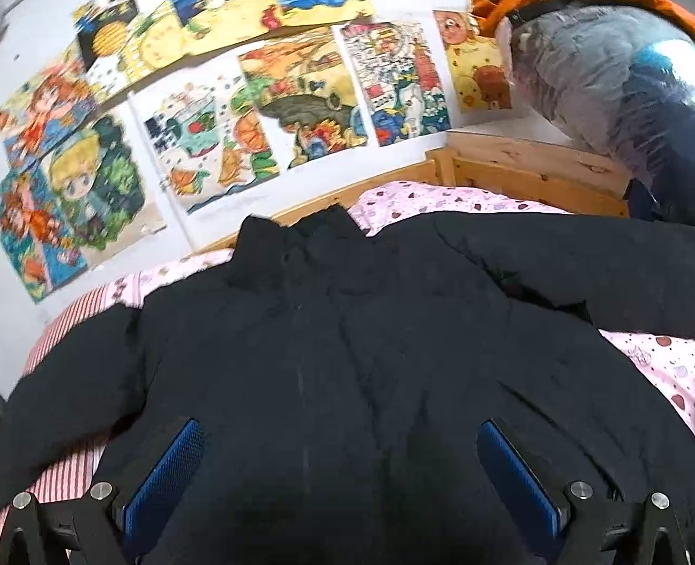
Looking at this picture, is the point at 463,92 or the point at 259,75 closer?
the point at 259,75

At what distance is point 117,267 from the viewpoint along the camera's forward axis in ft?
2.356

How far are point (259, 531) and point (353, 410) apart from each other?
12.0cm

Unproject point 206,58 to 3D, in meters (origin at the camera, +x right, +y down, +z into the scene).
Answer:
(-0.327, -0.554, 0.610)

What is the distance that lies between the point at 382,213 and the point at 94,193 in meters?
0.698

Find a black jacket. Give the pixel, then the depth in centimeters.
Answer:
(346, 361), 30.4 centimeters

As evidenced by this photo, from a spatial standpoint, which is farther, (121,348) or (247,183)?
(247,183)

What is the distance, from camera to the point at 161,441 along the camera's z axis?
8.0 cm

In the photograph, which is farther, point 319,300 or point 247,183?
point 247,183

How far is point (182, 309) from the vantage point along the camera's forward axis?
423 mm

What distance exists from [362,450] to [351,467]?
1.6cm

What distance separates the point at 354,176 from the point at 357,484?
80.0 cm

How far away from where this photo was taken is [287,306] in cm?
42.8

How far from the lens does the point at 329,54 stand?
0.708m

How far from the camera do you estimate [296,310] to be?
1.357ft

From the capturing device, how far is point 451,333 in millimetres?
306

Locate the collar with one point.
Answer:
[293,243]

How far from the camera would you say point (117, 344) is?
32.8cm

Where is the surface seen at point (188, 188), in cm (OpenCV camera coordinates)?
(-38.4, -24.2, 72.5)
